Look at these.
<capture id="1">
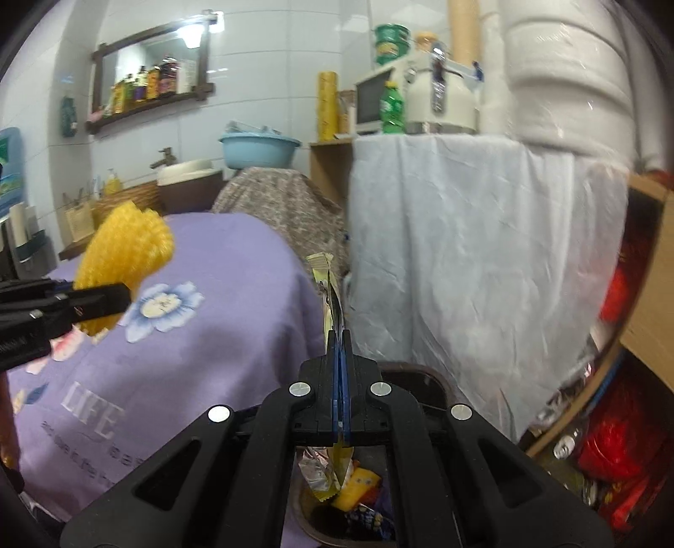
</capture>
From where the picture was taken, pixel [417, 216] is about 49.0 cm away.
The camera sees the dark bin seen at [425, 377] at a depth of 38.6 cm.
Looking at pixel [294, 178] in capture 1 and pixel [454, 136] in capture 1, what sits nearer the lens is pixel [454, 136] in capture 1.
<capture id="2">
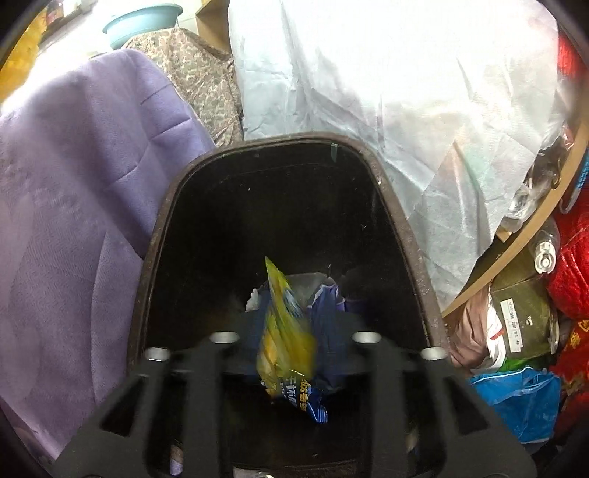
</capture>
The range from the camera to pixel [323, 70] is 23.8 cm.
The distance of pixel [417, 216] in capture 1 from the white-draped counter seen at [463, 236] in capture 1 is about 12.8 cm.
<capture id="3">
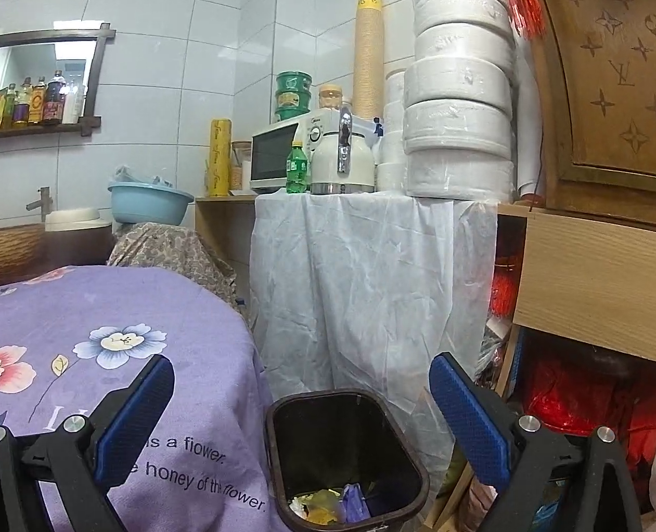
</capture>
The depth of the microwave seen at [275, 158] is 108.2 cm.
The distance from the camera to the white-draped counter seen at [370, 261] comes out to 65.0 cm.
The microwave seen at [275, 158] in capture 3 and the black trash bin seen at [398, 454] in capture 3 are 98.3 cm apart.
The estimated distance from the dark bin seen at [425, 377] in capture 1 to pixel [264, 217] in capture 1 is 74.0 cm.
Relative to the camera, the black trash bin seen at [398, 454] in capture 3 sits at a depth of 43.8 cm.
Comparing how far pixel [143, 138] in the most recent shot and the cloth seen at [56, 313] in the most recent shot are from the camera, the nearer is the cloth seen at [56, 313] in the most recent shot.
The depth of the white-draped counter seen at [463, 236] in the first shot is 38.3 cm.
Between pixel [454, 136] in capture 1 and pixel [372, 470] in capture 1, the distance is 69.1 cm.
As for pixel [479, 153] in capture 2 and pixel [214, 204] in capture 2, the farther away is pixel [214, 204] in capture 2.
